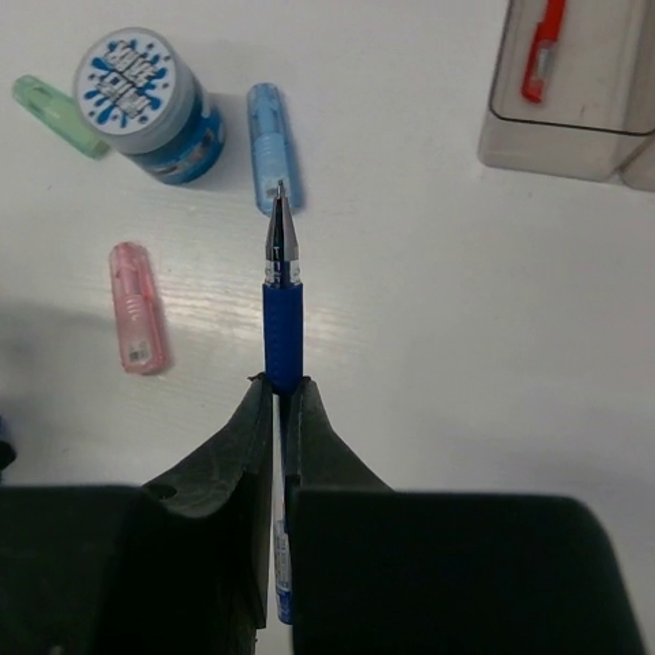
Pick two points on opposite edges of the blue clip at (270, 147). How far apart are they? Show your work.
Physical size ≈ 2.4 cm
Edges: (251, 152), (290, 144)
Size in pixels = sqrt((290 - 251)^2 + (152 - 144)^2) = 40 px
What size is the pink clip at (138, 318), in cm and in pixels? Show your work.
Physical size ≈ 8.5 cm
Edges: (124, 243), (149, 372)
Size in pixels = sqrt((149 - 124)^2 + (372 - 243)^2) = 131 px
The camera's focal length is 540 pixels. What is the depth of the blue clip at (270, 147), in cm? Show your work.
Distance = focal length * physical size / size in pixels = 540 * 2.4 / 40 = 32.4 cm
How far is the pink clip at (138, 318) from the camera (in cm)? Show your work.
Distance = focal length * physical size / size in pixels = 540 * 8.5 / 131 = 35.0 cm
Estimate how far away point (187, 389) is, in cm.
33.5
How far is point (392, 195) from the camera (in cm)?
32.1
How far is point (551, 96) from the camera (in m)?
0.307
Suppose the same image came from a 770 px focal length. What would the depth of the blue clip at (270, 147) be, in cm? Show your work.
Distance = focal length * physical size / size in pixels = 770 * 2.4 / 40 = 46.2 cm
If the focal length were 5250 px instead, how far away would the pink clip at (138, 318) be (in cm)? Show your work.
Distance = focal length * physical size / size in pixels = 5250 * 8.5 / 131 = 340.6 cm
